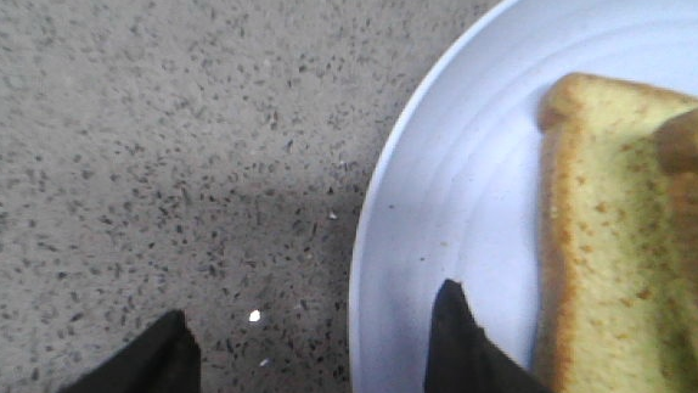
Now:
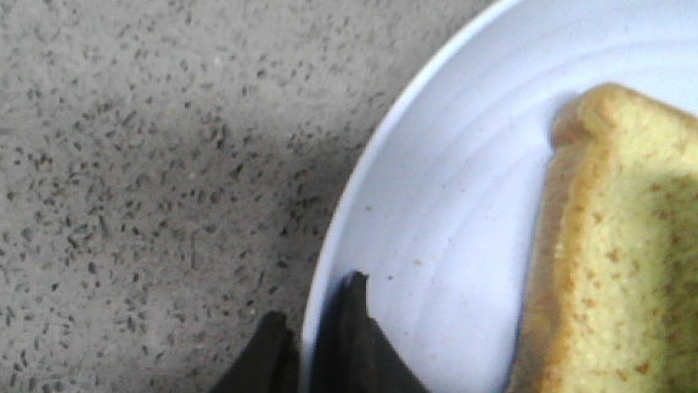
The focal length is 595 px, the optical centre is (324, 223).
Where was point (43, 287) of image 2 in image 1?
[143, 245]
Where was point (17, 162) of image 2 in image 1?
[117, 150]
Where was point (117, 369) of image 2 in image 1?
[205, 305]
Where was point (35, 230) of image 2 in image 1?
[134, 201]
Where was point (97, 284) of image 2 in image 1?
[185, 240]
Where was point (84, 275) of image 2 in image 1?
[174, 234]
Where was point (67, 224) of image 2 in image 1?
[158, 195]
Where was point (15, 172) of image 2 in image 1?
[115, 158]
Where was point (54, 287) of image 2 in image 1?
[151, 245]
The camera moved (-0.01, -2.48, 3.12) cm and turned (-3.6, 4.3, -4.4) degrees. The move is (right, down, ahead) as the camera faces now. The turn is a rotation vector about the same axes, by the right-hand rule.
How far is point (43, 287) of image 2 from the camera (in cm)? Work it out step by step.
Same point in image 1: (143, 245)
Lens distortion: small
With the camera's turn undone = (143, 245) rotated by (3.6, -4.3, 4.4) degrees = (93, 192)
Disparity in y = 192 - 287 = -95 px
Pixels from centre = 192 - 223 = -31 px
Depth = (focal length * move down - pixels from centre * move ahead) / disparity = (595 * (-2.48) - (-31) * 3.12) / (-95) = (-1475.6 - (-96.72)) / (-95) = -1378.88 / (-95) = 14.5 cm
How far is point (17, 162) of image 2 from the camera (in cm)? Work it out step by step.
Same point in image 1: (117, 150)
Lens distortion: small
With the camera's turn undone = (117, 150) rotated by (3.6, -4.3, 4.4) degrees = (71, 91)
Disparity in y = 91 - 162 = -71 px
Pixels from centre = 91 - 223 = -132 px
Depth = (focal length * move down - pixels from centre * move ahead) / disparity = (595 * (-2.48) - (-132) * 3.12) / (-71) = (-1475.6 - (-411.84)) / (-71) = -1063.76 / (-71) = 15.0 cm
